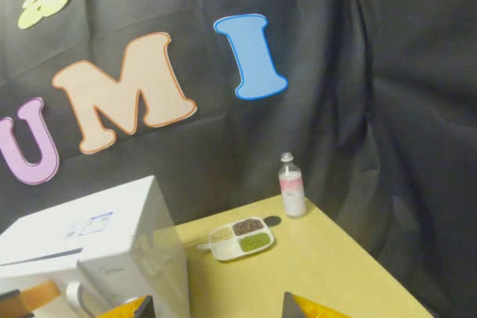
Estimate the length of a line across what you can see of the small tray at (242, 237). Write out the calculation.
Real size ≈ 18.0 cm
Opposite edges: (202, 248), (270, 230)
Size in the image = √((270 − 202)² + (248 − 230)²) = 70 px
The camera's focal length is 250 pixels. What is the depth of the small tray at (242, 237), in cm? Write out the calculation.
Distance = focal length × real size / size in the image = 250 × 18.0 / 70 = 64.3 cm
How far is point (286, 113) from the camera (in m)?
0.687
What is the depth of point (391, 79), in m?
0.536
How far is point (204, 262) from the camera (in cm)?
58.0
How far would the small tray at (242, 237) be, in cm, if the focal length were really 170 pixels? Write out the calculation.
Distance = focal length × real size / size in the image = 170 × 18.0 / 70 = 43.7 cm
